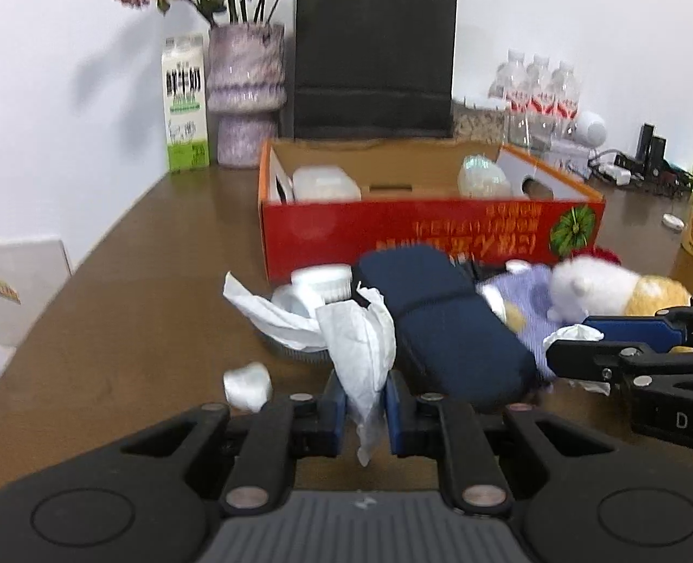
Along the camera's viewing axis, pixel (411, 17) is 21.1in out.
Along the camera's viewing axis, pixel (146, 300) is 12.3in out.
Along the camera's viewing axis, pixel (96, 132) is 26.8in out.
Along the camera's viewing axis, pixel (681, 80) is 26.4in out.
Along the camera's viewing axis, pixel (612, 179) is 26.4in out.
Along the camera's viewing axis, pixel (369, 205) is 11.9in out.
